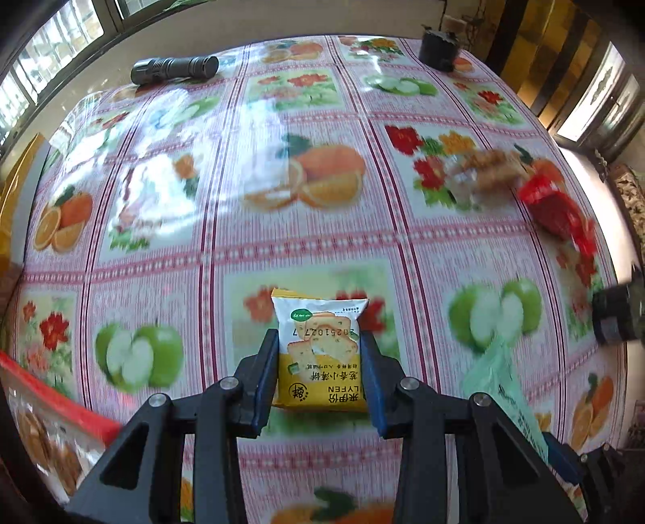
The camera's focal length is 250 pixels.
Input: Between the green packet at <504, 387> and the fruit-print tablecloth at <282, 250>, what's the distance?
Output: Approximately 15.9 cm
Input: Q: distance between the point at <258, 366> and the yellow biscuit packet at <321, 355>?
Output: Approximately 3.1 cm
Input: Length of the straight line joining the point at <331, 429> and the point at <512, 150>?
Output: Approximately 28.2 cm
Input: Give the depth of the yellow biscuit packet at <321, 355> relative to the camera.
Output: Approximately 10.8 cm
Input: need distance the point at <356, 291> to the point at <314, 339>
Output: Approximately 3.6 cm
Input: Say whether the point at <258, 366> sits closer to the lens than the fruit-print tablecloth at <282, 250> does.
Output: Yes
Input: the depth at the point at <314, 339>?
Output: Approximately 11.1 cm
